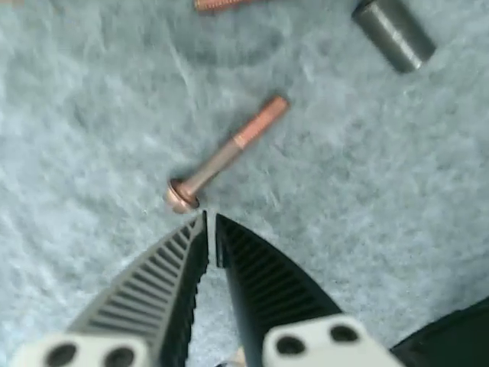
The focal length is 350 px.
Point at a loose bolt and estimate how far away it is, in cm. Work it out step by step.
Position in the image: (230, 154)
Edges: (170, 204), (287, 109)
Apparent span = √((287 - 170)² + (204 - 109)²) = 151 px
Actual span ≈ 7.4 cm
Distance = focal length · actual span / apparent span = 350 · 7.4 / 151 = 17.2 cm
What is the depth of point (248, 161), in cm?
17.5
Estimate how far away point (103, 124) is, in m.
0.166
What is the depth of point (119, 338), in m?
0.074
